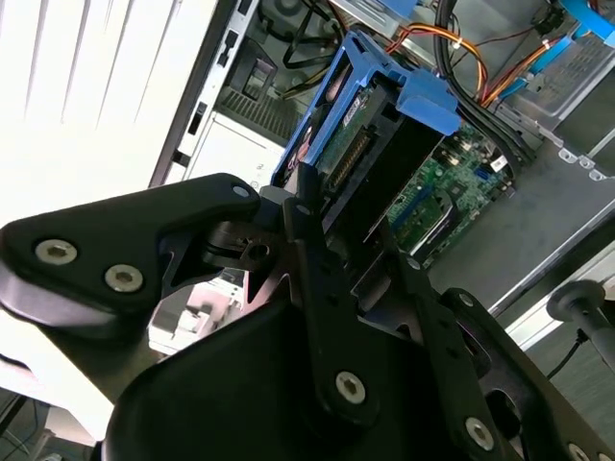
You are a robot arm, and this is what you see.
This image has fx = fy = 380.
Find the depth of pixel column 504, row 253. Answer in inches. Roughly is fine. 16
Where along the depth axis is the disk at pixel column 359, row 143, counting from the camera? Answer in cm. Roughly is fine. 13
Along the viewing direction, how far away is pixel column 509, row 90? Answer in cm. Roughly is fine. 35
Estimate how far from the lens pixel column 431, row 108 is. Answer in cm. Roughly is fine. 11
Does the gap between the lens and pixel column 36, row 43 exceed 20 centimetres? yes
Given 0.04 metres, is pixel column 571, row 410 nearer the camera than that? no
